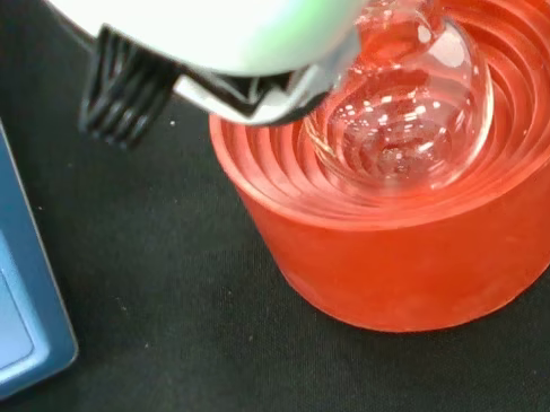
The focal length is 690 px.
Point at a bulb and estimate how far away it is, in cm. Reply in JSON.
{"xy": [404, 122], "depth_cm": 17.0}
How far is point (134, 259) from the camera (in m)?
0.217
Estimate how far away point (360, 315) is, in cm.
18.4
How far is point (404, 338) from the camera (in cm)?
19.0
